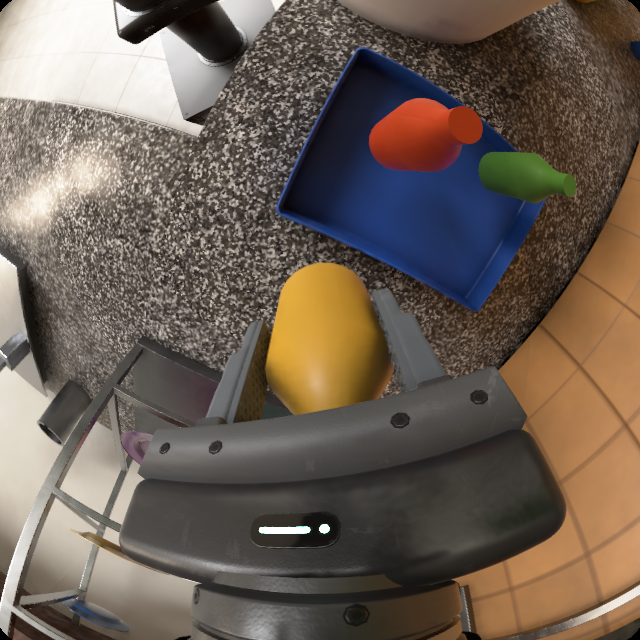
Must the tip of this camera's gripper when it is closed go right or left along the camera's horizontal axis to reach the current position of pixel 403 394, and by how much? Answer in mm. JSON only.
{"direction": "right", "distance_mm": 21}

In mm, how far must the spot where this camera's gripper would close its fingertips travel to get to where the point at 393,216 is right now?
285

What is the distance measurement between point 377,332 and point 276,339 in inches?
1.81

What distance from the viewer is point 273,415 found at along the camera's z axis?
56.0 cm

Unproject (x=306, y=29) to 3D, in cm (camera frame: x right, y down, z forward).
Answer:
(-1.9, -41.1, 21.7)

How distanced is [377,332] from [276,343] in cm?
4.6

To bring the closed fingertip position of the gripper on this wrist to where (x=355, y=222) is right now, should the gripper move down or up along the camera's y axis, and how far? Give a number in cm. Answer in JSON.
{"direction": "up", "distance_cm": 14.4}

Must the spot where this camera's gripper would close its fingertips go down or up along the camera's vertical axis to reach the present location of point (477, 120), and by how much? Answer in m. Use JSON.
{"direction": "up", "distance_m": 0.130}

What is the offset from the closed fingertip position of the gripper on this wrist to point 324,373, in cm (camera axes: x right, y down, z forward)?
(0.1, 2.1, -5.0)

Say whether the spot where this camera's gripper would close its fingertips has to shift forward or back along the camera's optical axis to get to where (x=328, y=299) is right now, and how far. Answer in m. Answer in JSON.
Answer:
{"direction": "back", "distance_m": 0.026}

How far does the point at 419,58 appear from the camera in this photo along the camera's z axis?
0.774ft

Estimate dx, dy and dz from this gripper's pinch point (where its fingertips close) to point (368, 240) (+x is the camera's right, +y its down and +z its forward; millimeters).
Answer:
(73, -120, 234)

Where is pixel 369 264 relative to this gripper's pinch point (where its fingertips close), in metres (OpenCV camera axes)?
(0.078, -0.088, 0.259)

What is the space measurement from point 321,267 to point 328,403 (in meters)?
0.093

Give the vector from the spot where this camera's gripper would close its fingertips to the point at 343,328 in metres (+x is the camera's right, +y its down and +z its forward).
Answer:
(0.009, 0.004, -0.043)

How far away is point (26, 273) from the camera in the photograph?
0.387 m

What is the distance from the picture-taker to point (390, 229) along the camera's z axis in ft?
1.244

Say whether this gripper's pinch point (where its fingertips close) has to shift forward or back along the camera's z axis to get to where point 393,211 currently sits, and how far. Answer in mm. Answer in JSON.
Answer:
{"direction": "forward", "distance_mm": 210}

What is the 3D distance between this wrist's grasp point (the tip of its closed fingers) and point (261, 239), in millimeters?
282

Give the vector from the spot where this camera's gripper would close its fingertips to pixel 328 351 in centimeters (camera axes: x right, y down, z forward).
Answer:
(0.3, 1.3, -4.7)
